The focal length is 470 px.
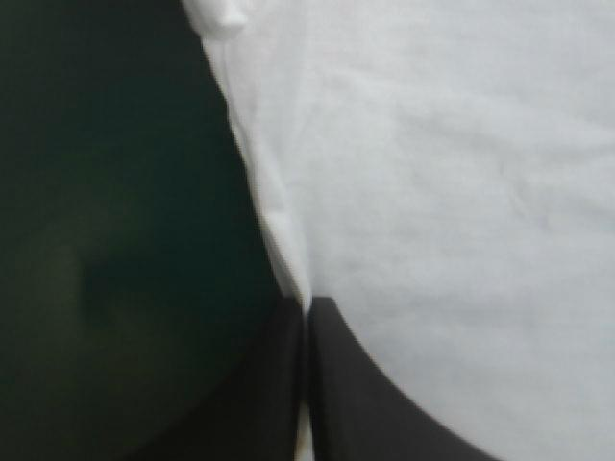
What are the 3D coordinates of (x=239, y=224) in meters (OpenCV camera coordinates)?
(-0.016, 0.004, 0.118)

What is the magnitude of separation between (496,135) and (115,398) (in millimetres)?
118

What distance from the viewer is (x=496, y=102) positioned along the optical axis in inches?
4.60

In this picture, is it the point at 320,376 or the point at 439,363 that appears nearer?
the point at 320,376

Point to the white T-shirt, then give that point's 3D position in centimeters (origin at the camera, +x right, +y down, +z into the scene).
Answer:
[462,192], at (4.0, -0.4, 12.0)

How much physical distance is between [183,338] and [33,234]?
44 mm

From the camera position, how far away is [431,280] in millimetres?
124

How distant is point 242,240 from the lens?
0.119 meters

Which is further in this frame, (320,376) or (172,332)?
(172,332)

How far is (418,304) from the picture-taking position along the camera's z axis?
0.410ft

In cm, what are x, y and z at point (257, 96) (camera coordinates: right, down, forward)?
(-1.1, -2.7, 11.6)

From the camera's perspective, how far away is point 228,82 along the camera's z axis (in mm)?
115

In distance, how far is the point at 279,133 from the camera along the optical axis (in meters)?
0.117

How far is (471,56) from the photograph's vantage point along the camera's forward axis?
115 millimetres

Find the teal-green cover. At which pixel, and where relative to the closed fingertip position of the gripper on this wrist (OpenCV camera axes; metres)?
(115, 192), offset (-0.047, -0.035, -0.005)

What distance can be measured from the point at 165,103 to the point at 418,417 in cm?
8.5

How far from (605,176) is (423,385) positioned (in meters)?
0.071

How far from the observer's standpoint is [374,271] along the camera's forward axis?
12.2 centimetres

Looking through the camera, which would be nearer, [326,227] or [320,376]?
[320,376]
